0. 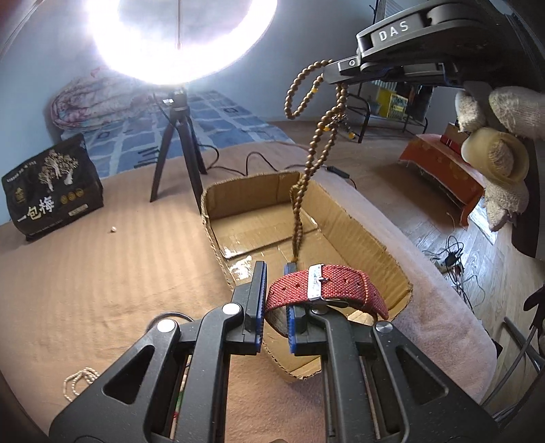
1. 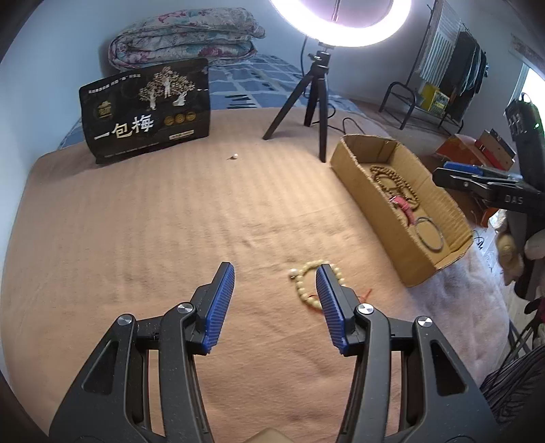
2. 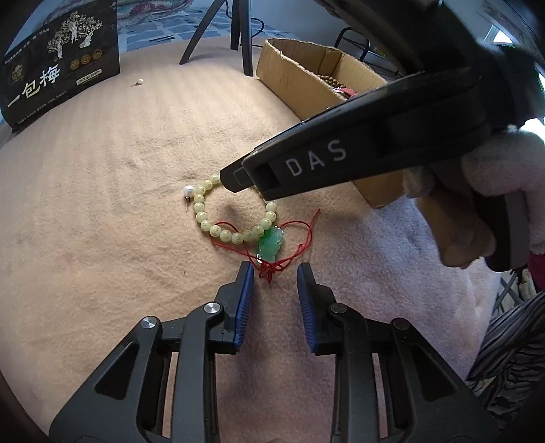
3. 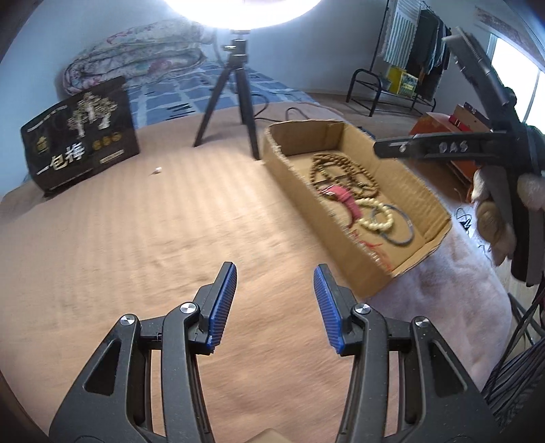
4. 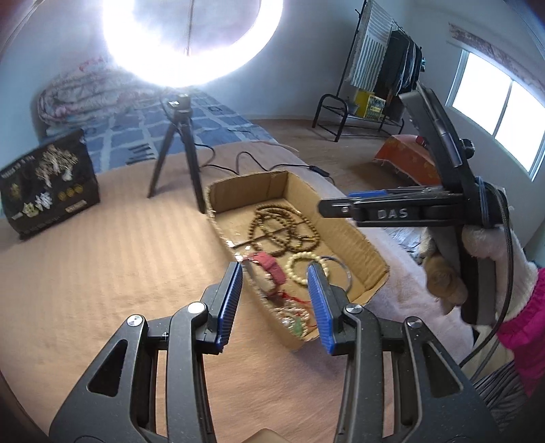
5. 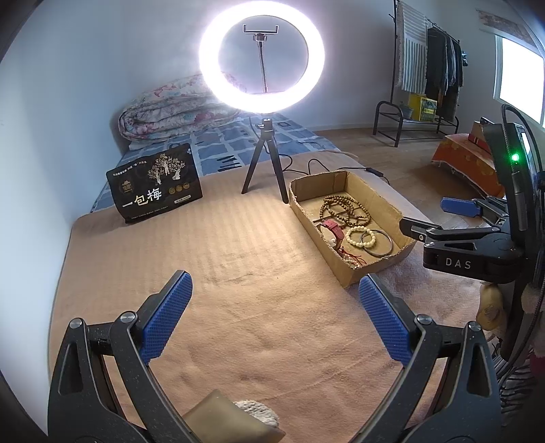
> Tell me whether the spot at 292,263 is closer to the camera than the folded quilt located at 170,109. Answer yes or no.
yes
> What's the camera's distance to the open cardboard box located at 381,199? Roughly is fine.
402 mm
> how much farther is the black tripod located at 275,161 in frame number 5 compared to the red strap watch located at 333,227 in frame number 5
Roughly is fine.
136 mm
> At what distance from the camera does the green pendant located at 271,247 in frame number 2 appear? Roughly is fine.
137 mm
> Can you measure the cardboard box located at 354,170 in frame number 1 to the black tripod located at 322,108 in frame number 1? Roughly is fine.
133 mm
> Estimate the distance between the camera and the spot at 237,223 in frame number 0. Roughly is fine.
312 mm
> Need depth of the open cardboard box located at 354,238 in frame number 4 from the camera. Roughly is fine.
297 mm
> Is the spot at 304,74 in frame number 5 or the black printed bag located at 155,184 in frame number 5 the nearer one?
the spot at 304,74 in frame number 5
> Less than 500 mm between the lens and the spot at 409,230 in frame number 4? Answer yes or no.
no
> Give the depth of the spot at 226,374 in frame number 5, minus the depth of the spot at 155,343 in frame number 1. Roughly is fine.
159 mm
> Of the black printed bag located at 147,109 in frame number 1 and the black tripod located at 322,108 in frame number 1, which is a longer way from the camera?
the black tripod
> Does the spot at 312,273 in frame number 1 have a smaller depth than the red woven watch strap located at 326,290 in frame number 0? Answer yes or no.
no
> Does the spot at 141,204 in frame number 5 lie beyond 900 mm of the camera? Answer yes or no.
no
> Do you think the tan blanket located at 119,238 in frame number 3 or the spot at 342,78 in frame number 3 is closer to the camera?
the tan blanket located at 119,238 in frame number 3
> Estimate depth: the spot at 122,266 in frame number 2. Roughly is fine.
106 mm
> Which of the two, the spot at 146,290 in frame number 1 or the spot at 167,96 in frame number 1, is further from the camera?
the spot at 167,96 in frame number 1
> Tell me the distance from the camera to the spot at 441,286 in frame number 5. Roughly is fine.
286 mm
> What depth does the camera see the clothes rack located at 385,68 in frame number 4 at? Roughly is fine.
1483 mm
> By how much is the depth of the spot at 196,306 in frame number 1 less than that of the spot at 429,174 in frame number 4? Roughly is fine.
1096 mm
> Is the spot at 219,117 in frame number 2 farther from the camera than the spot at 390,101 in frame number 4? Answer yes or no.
no
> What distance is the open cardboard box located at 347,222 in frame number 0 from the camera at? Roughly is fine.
272 mm
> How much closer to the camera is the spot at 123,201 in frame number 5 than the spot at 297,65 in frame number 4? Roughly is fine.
1124 mm
